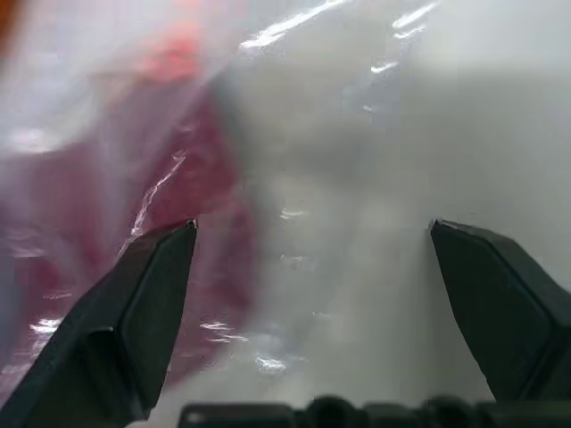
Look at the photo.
Q: Length of the straight line joining the spot at [341, 324] and the spot at [424, 313]?
1) 4.2 centimeters
2) 7.1 centimeters
3) 2.5 centimeters
4) 12.0 centimeters
A: 3
Q: Let me know the depth of the spot at [472, 234].
1) 8.2 centimeters
2) 16.9 centimeters
A: 1
Q: How far is it from the spot at [260, 366] over to the spot at [509, 302]?
1) 7.8 centimeters
2) 12.0 centimeters
A: 1
Q: Need depth of the spot at [341, 324] from the camera.
1) 10.8 centimeters
2) 5.3 centimeters
A: 1
Q: Tell me the distance from the viewpoint to the spot at [509, 302].
1) 9.7 centimeters
2) 6.8 centimeters
A: 2
